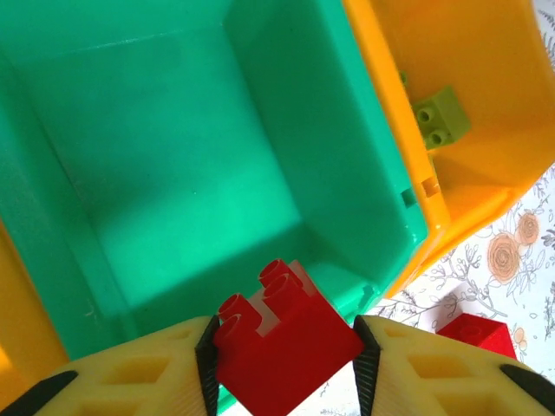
1. Does the red lego at (282, 340) miss out on being the less distant of it and the light green lego at (444, 123) from the lens?
no
2. If depth keying removed only the more distant of the light green lego at (444, 123) and the red lego at (282, 340), would the red lego at (282, 340) disappear from the picture?
no
3. From the camera, which is not to the right of the other, the red lego at (282, 340) or the light green lego at (444, 123)?
the red lego
4. If the orange bin at (477, 47) swapped spots with whatever lies at the centre of the frame, would the centre item head right or left?
right
5. If a person described the red lego at (282, 340) as being to the left of the light green lego at (444, 123) here, did they get it right?
yes
